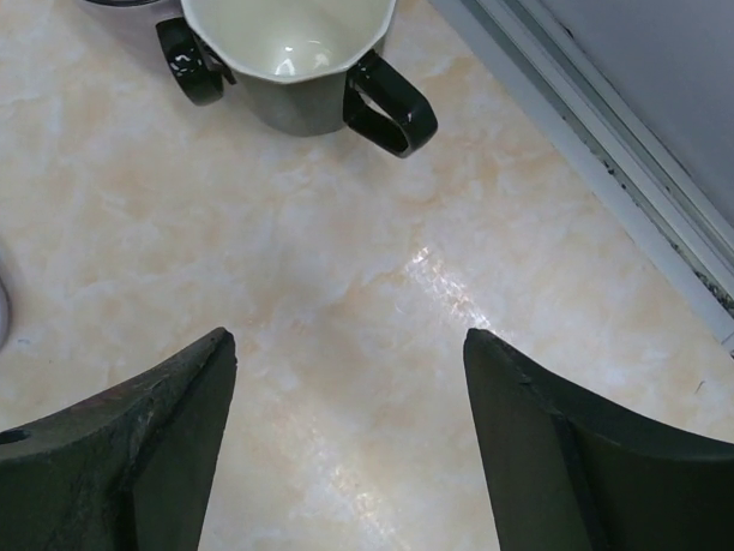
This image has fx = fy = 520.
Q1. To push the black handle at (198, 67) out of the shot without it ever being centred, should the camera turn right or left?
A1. right

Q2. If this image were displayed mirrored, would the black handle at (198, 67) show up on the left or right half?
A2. right

